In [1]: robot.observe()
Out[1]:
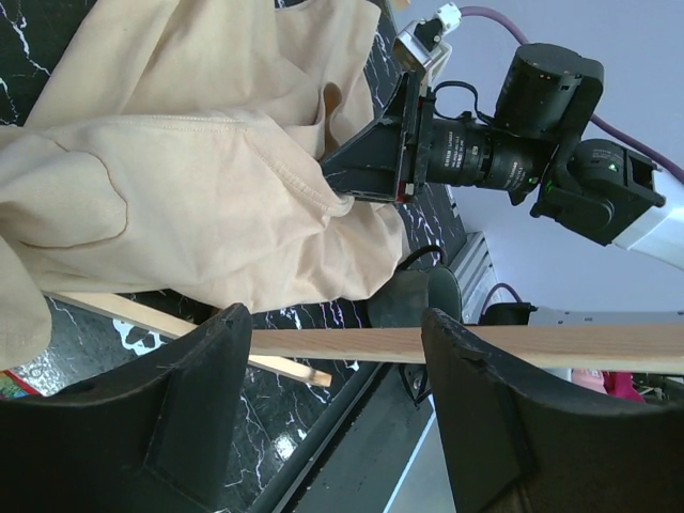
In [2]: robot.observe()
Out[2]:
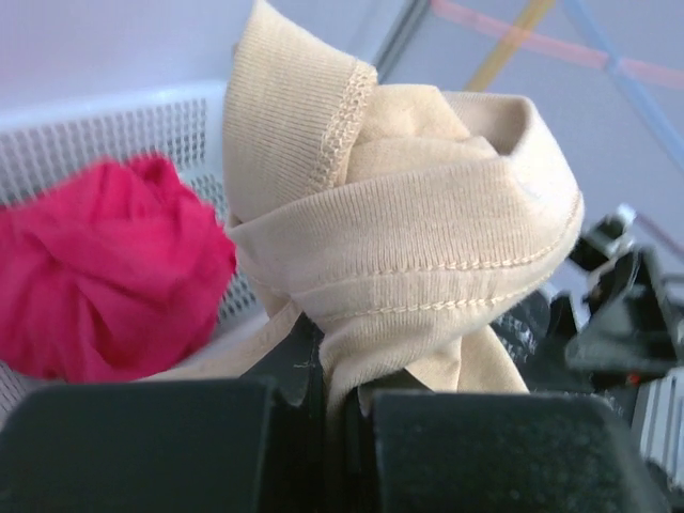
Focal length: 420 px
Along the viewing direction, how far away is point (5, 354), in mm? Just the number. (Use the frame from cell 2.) 291
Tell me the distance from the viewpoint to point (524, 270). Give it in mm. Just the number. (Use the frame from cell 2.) 90
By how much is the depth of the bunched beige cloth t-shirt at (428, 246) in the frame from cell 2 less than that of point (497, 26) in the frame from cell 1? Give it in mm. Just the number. 577
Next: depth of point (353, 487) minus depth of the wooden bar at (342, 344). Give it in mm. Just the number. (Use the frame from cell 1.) 221
